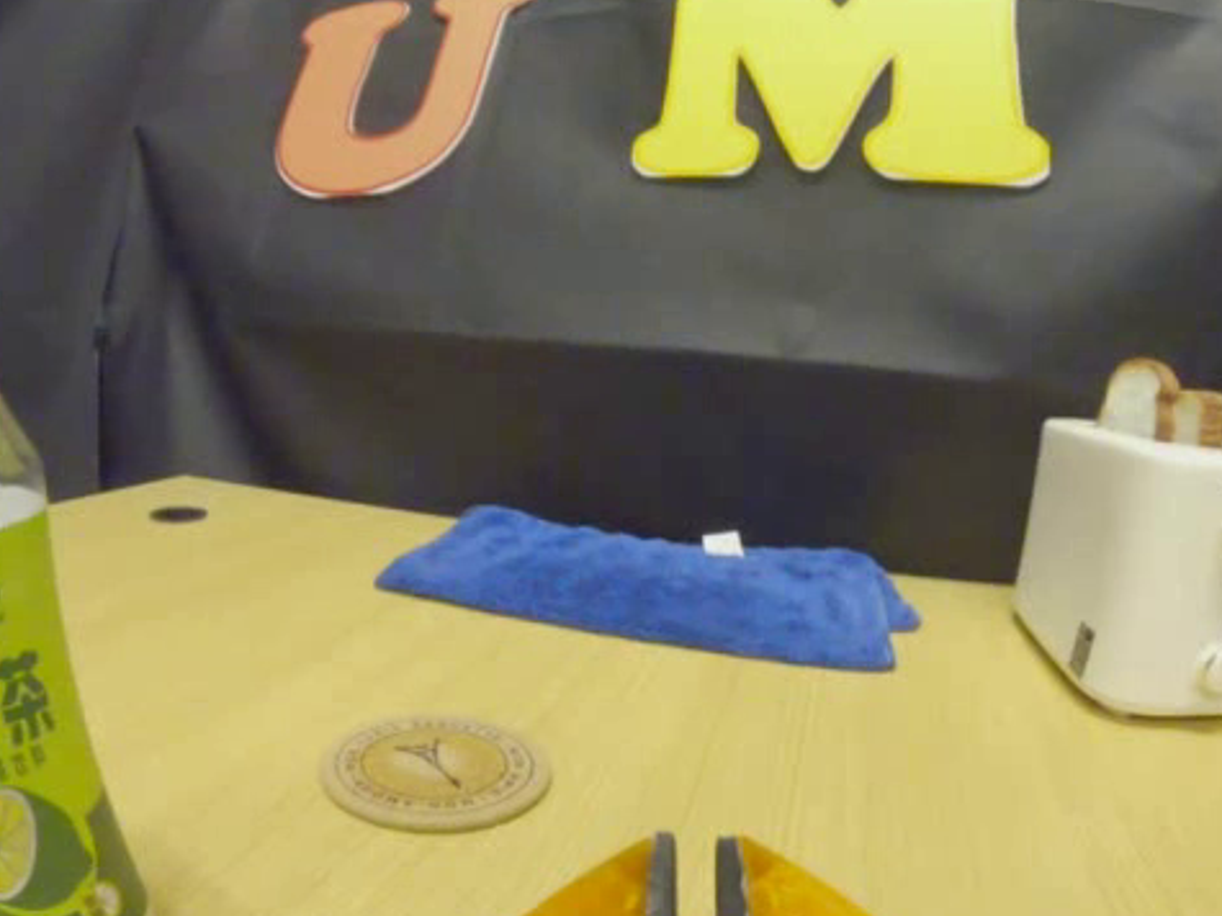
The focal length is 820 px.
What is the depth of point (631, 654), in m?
0.454
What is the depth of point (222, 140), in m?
0.777
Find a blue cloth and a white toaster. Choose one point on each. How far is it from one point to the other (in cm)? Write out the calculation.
Blue cloth: pixel (775, 600), depth ≈ 54.3 cm
White toaster: pixel (1176, 523), depth ≈ 36.5 cm
Gap in the image plane ≈ 20.2 cm
Depth gap = 54.3 - 36.5 = 17.8 cm
Total distance = √(gap in the image plane² + depth gap²) = √(20.2² + 17.8²) = 26.9 cm
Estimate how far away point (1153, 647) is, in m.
0.375
